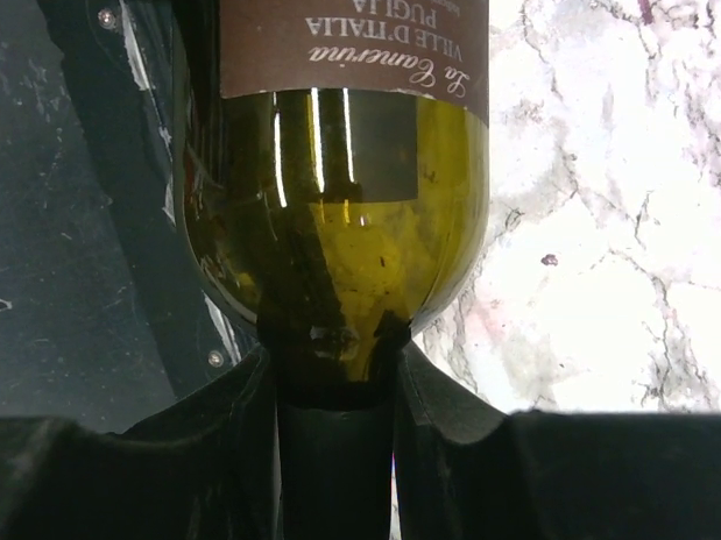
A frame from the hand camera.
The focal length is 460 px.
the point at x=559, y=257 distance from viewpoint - 273 millimetres
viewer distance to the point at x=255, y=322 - 94 millimetres
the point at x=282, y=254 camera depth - 85 millimetres
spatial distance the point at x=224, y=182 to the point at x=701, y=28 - 274 millimetres
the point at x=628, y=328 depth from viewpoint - 272 millimetres
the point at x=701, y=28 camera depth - 235 millimetres
